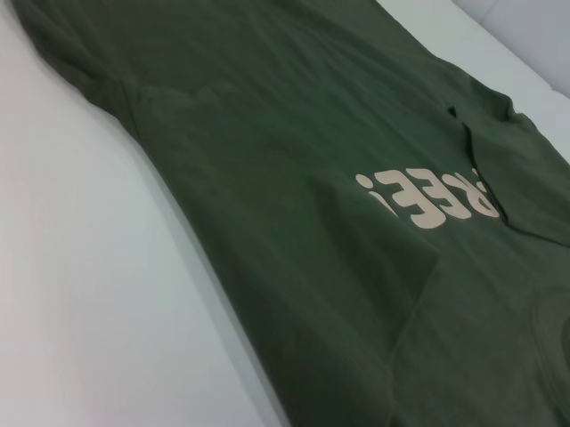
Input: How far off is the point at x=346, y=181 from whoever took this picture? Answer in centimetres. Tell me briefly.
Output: Approximately 34.7 cm.
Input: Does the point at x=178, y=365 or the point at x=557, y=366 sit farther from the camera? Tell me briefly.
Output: The point at x=557, y=366, by depth.
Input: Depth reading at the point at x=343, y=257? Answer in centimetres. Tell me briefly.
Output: The camera is 28.8 cm from the point at x=343, y=257.
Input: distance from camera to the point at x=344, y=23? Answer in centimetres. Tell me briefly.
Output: 59.1 cm.
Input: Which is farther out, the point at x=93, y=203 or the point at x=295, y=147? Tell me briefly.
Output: I think the point at x=295, y=147.
